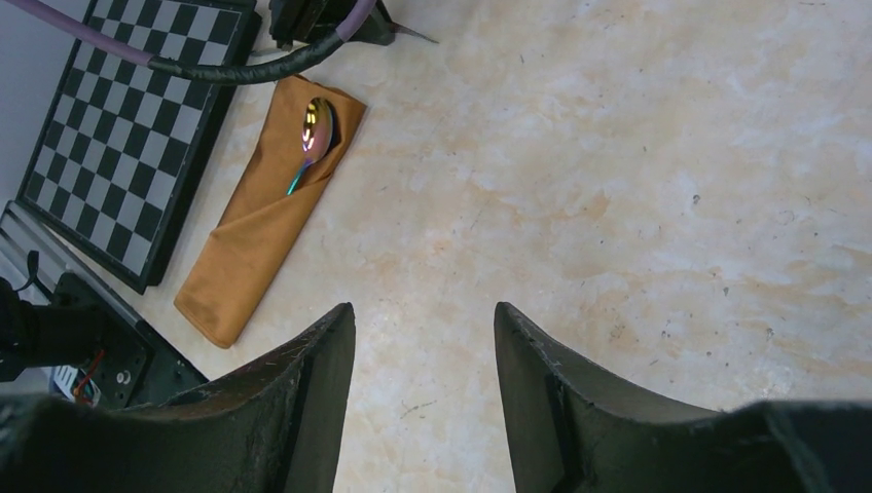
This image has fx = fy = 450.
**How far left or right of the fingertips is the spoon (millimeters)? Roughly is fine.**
Left by 96 mm.

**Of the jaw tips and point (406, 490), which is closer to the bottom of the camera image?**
Point (406, 490).

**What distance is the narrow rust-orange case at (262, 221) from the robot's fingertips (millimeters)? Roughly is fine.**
285 mm.

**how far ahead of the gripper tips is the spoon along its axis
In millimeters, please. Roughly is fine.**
237 mm.

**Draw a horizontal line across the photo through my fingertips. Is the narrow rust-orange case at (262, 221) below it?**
No.

